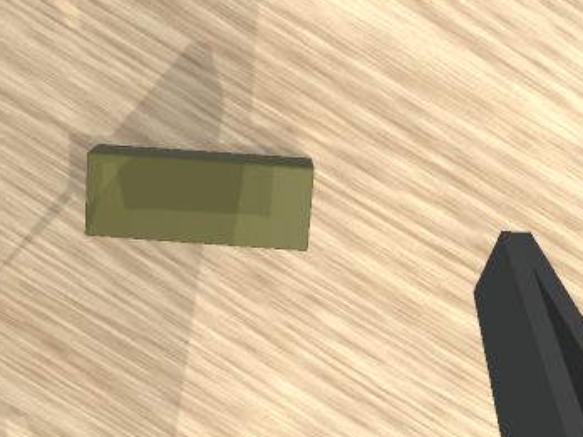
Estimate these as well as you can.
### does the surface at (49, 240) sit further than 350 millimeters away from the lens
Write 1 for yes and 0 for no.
0

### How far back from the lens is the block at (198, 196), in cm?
18.6 centimeters

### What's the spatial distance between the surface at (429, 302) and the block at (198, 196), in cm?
6.3 centimeters

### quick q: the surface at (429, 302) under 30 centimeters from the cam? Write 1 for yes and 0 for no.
1

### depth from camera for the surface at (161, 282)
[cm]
20.5 centimeters

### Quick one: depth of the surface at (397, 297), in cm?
20.8 centimeters

